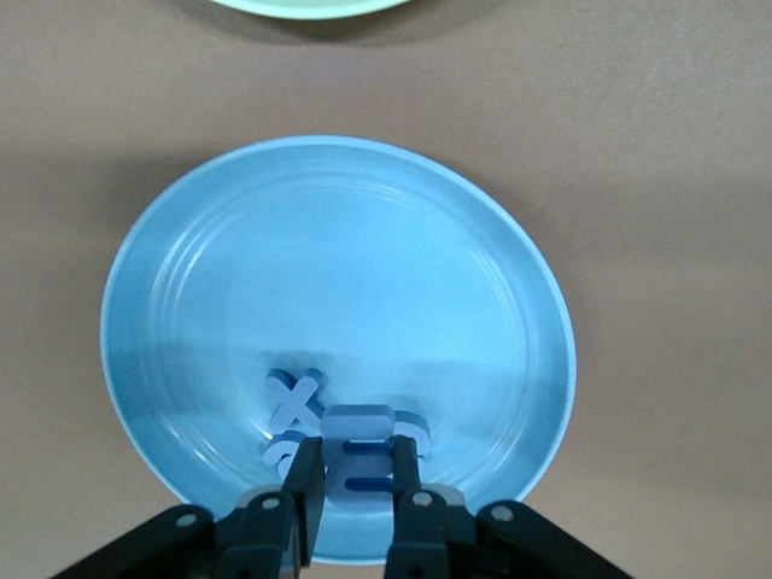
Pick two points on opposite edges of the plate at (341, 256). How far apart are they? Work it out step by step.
True size: about 19.5 cm
Opposite edges: (101, 330), (568, 319)
Size in pixels = sqrt((568 - 101)^2 + (330 - 319)^2) = 467 px
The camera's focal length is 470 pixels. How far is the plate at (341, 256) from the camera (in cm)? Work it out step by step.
Distance = focal length * true size / size in pixels = 470 * 19.5 / 467 = 19.6 cm
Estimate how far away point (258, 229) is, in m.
0.202
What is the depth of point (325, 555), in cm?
22.4
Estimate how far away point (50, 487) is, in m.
0.274
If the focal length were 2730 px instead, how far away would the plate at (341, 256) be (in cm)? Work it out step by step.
Distance = focal length * true size / size in pixels = 2730 * 19.5 / 467 = 114.0 cm
